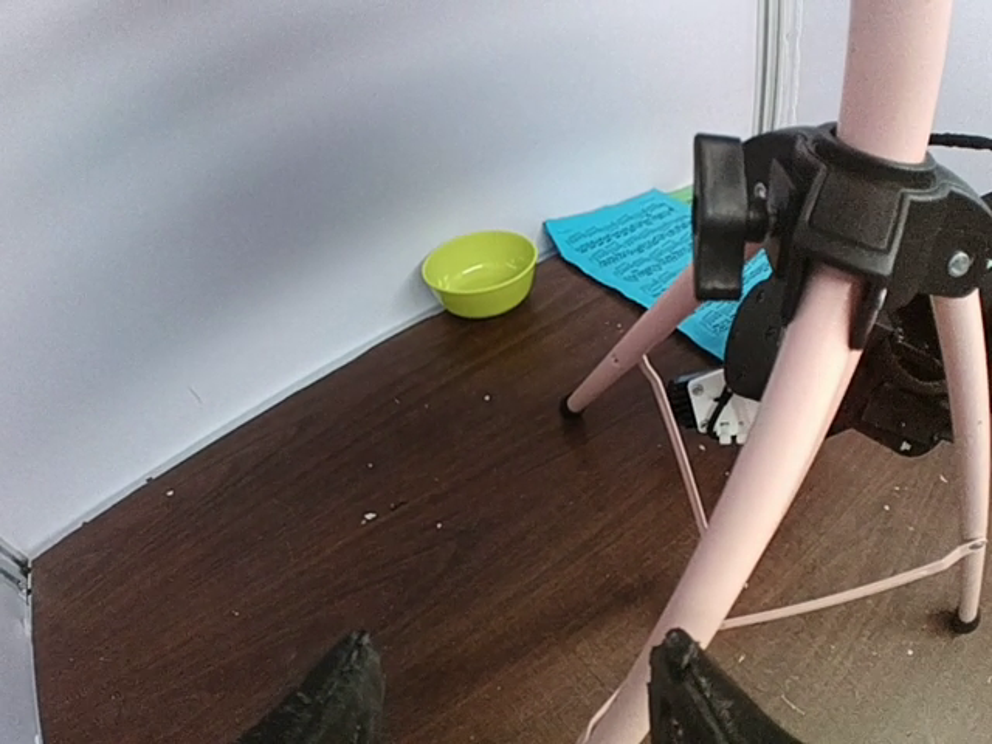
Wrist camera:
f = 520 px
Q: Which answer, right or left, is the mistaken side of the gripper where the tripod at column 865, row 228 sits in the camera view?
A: left
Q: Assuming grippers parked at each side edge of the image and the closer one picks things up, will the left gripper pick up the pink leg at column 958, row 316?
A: no
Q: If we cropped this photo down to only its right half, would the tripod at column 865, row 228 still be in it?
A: yes
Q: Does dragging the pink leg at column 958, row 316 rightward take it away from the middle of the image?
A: yes
